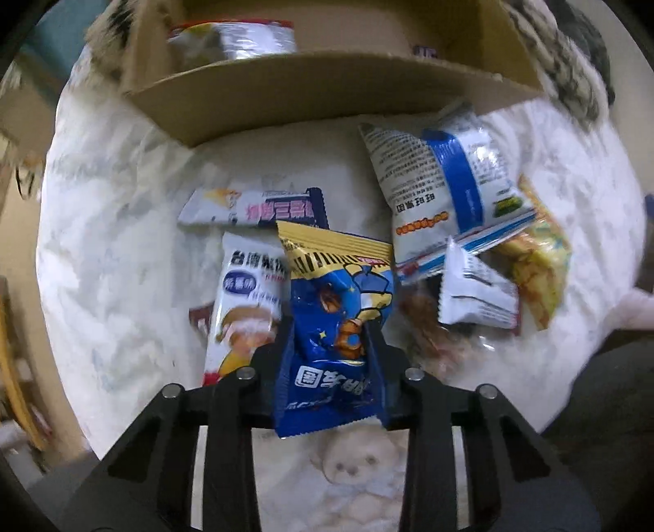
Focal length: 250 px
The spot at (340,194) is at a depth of 16 cm.
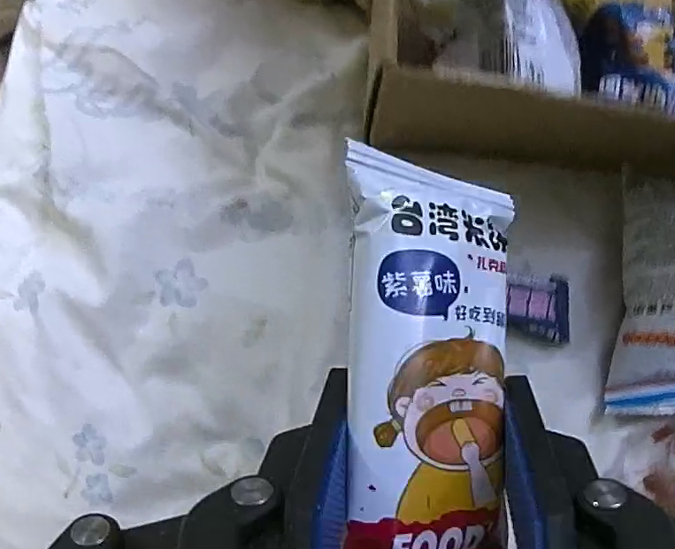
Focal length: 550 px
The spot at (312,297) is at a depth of 22 cm.
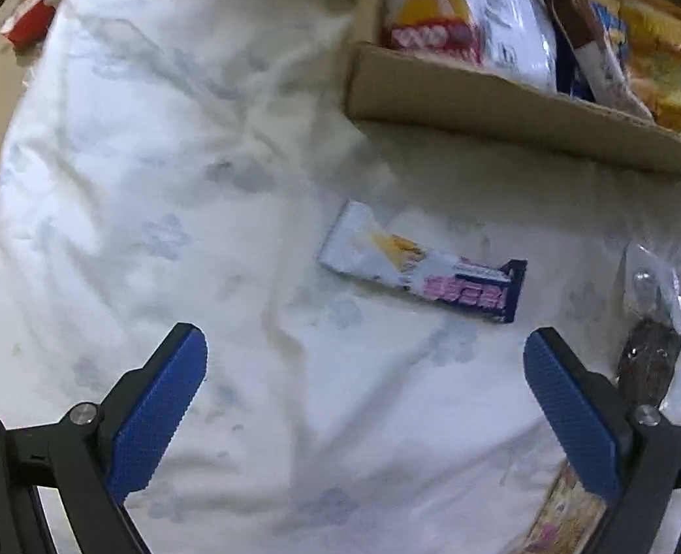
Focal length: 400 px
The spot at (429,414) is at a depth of 16 cm.
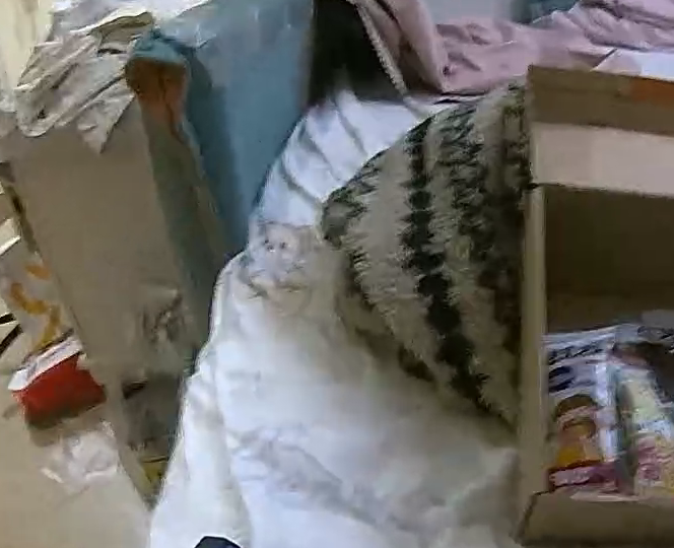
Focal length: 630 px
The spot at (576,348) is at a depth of 30 cm.
